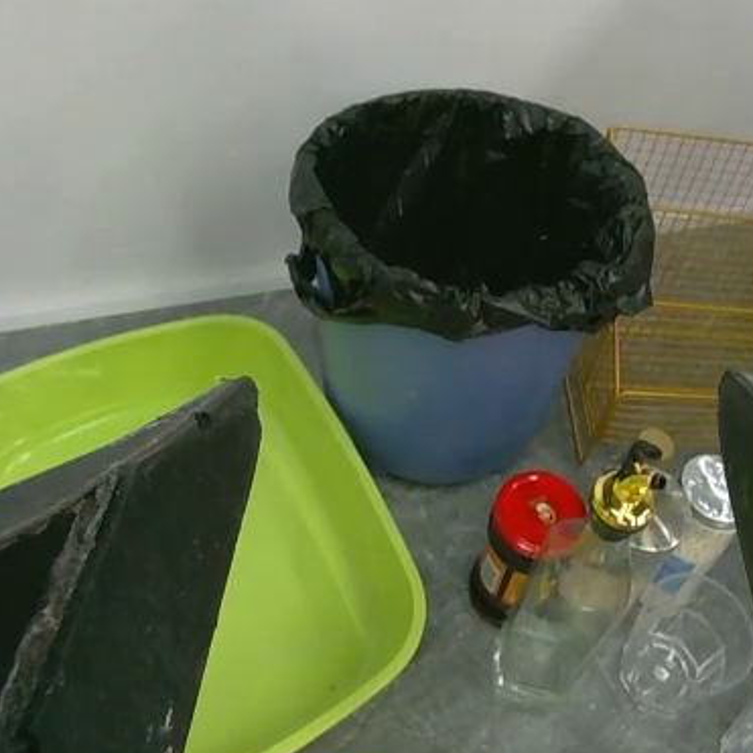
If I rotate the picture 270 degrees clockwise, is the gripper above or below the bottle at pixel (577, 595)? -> below
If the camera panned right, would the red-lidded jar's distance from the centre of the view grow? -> no
